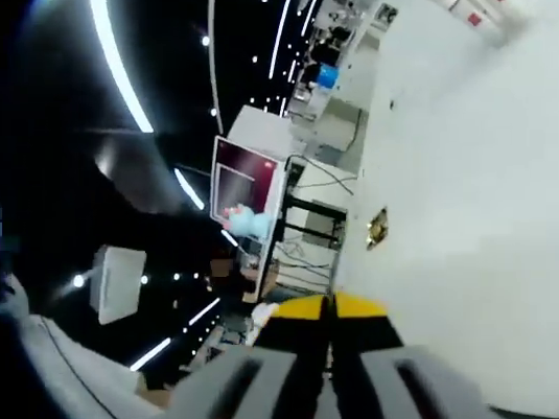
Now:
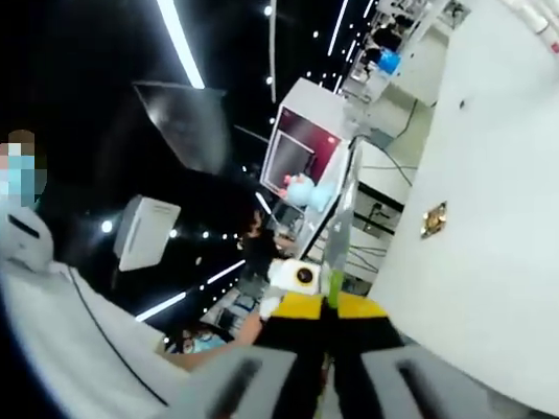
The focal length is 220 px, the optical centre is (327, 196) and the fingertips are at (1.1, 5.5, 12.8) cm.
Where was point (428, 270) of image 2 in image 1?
[378, 280]
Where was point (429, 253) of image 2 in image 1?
[377, 263]
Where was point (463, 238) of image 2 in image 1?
[407, 241]
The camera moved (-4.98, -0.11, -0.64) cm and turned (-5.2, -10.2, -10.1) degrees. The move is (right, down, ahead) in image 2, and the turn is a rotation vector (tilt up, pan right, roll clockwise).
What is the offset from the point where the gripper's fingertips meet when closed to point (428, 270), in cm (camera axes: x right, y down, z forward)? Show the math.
In image 1: (378, 280)
Lens distortion: too large to triangulate
Estimated depth ≈ 30.8 cm
Right of the camera ≈ 16.2 cm
Down from the camera ≈ 11.7 cm
From the fingertips = (right, down, depth) - fingertips = (16.2, 11.7, 30.8) - (1.1, 5.5, 12.8) = (15.1, 6.2, 18.0) cm
If I closed now, would that point be between the fingertips? no
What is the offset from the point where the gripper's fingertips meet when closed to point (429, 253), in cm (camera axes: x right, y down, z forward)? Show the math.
In image 1: (377, 263)
Lens distortion: too large to triangulate
Estimated depth ≈ 32.9 cm
Right of the camera ≈ 17.1 cm
Down from the camera ≈ 9.5 cm
From the fingertips = (right, down, depth) - fingertips = (17.1, 9.5, 32.9) - (1.1, 5.5, 12.8) = (16.0, 4.0, 20.1) cm
If I closed now, would that point be between the fingertips? no
